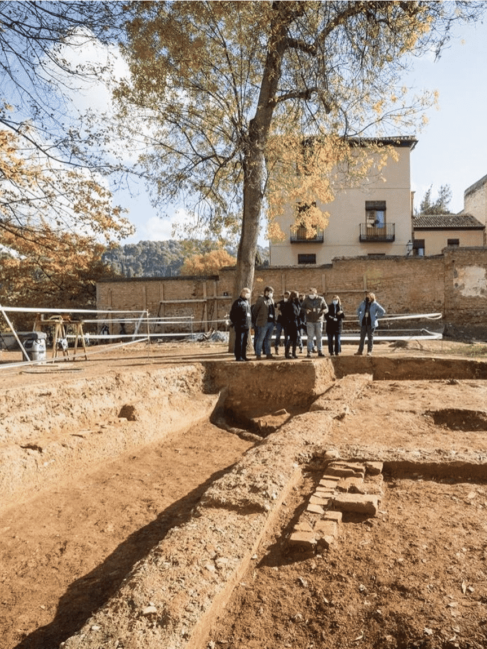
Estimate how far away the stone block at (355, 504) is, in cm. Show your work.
Opposite edges: (332, 499), (378, 506)
True size ~ 33.0 cm
Size in pixels = sqrt((378 - 332)**2 + (506 - 499)**2) = 47 px
Focal length ~ 450 px
Depth = focal length * true size / size in pixels = 450 * 33.0 / 47 = 316.0 cm
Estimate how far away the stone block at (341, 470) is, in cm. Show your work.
Opposite edges: (324, 470), (365, 470)
True size ~ 34.2 cm
Size in pixels = 365 - 324 = 41 px
Depth = focal length * true size / size in pixels = 450 * 34.2 / 41 = 375.4 cm
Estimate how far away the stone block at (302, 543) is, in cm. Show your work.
Opposite edges: (287, 541), (316, 541)
True size ~ 17.7 cm
Size in pixels = 316 - 287 = 29 px
Depth = focal length * true size / size in pixels = 450 * 17.7 / 29 = 274.7 cm
